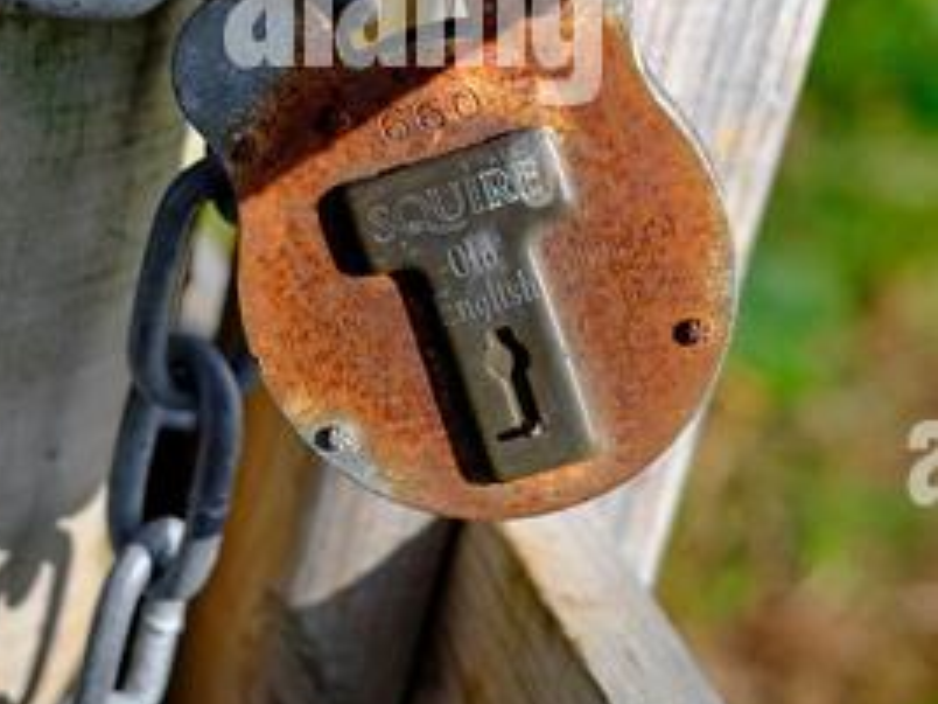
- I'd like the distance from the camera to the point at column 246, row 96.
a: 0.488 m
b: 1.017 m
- a: 0.488 m
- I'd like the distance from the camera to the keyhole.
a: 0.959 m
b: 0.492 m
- b: 0.492 m
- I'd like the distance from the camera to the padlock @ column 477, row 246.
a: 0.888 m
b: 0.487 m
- b: 0.487 m
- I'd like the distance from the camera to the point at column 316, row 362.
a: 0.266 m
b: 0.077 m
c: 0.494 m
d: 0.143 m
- c: 0.494 m
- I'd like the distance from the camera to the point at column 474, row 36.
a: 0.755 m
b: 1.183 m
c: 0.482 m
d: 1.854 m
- c: 0.482 m
